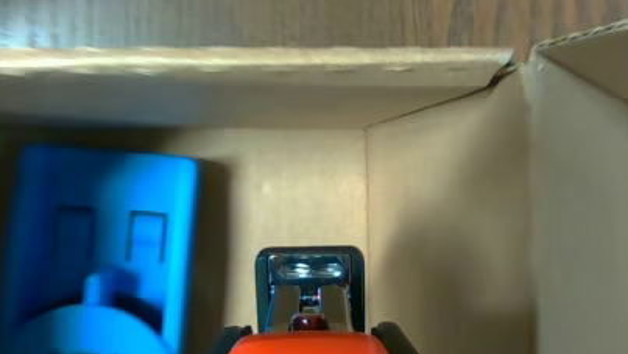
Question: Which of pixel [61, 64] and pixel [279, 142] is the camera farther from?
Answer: Pixel [279, 142].

